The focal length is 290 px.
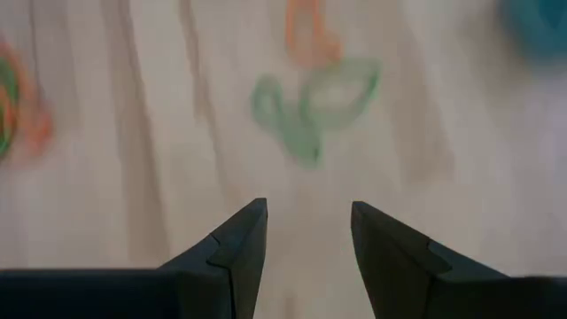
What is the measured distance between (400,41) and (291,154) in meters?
0.146

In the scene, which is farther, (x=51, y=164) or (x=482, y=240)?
(x=482, y=240)

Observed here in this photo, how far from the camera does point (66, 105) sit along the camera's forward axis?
8.23 inches

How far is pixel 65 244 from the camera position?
0.192 meters

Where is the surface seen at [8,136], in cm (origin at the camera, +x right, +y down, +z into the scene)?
(-19.4, -1.6, 19.8)

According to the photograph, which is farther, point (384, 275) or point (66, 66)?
point (66, 66)

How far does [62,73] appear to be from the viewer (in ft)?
0.700

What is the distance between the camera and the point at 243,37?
0.780 feet

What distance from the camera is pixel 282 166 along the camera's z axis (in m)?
0.221

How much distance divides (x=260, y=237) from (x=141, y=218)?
14.8cm

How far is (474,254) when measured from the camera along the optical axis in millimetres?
227

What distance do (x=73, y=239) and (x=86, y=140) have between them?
0.228 ft

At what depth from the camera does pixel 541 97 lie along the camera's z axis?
0.265 m

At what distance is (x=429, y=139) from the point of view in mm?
242

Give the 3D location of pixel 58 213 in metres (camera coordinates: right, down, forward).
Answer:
(-0.156, 0.037, 0.195)

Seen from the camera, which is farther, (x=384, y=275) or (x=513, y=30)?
(x=513, y=30)

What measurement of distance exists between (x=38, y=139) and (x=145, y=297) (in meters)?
0.232
